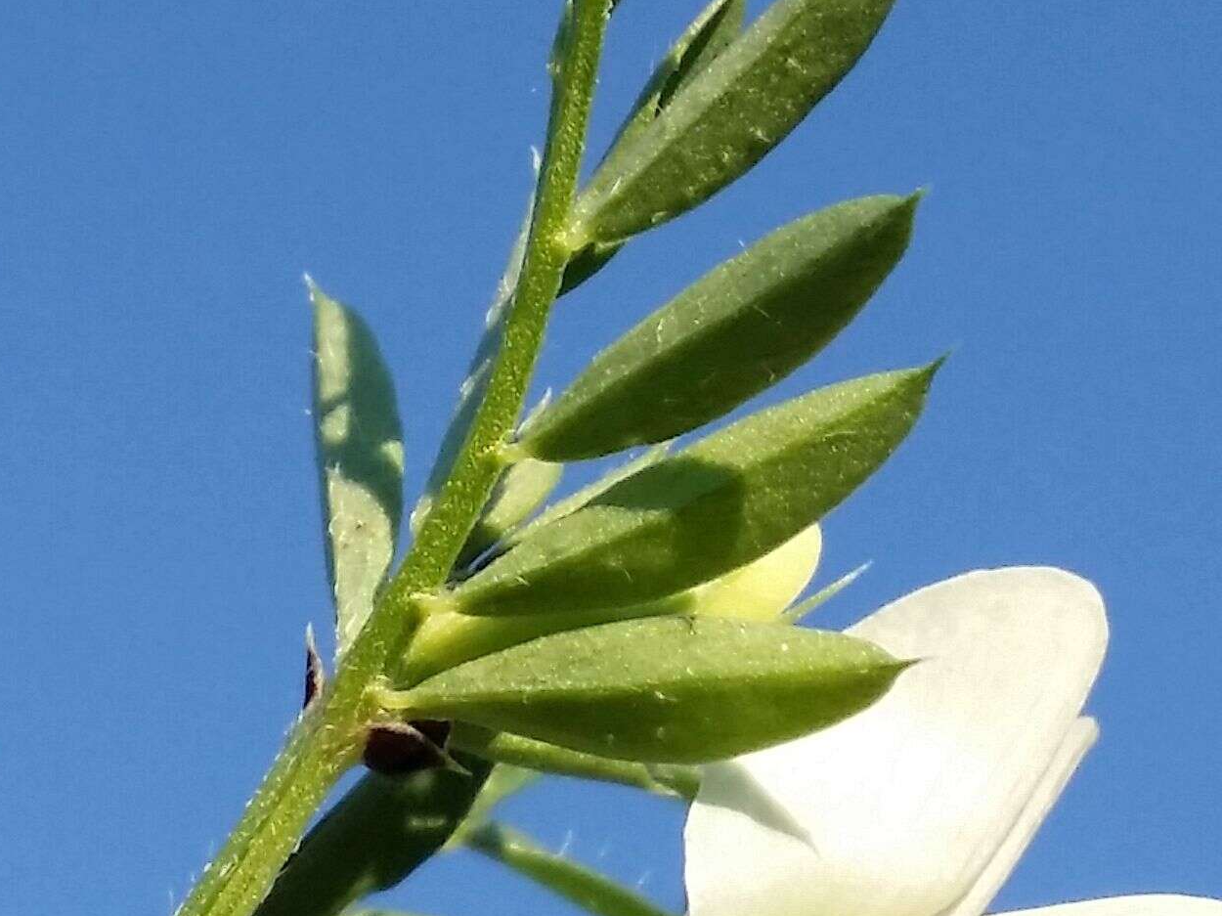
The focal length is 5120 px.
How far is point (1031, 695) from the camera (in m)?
0.131
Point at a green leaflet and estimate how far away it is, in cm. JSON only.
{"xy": [659, 690], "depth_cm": 12.2}
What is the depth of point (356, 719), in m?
0.123
